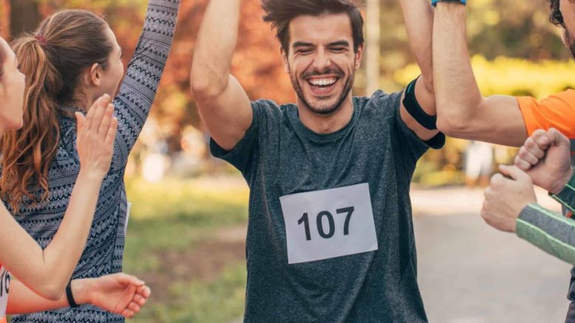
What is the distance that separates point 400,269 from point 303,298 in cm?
35

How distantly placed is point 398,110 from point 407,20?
0.42m

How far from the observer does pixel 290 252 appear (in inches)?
152

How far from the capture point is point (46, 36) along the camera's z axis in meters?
3.66

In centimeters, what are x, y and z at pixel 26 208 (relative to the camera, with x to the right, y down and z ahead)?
(-81, 15, 353)

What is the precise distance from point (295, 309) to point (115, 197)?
0.73m

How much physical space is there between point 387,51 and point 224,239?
36.0 meters

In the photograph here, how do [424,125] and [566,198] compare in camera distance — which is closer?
[566,198]

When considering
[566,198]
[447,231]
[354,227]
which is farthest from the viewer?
[447,231]

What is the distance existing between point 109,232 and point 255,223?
0.57 metres

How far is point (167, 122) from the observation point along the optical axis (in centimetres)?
2729

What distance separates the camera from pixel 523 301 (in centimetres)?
1076

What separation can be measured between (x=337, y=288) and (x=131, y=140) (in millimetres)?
855

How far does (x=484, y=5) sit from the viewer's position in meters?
45.7

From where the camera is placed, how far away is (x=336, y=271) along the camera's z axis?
3.81 m

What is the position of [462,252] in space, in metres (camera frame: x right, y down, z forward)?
(2.29, 1.19, 14.67)

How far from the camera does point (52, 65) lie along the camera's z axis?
361cm

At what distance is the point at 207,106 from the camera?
149 inches

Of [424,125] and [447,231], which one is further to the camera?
[447,231]

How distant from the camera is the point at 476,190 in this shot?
1076 inches

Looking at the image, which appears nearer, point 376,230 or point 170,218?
point 376,230

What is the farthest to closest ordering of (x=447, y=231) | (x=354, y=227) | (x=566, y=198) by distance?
(x=447, y=231) > (x=354, y=227) > (x=566, y=198)

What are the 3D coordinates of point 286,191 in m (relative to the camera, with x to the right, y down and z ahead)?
(0.00, 0.10, 3.90)
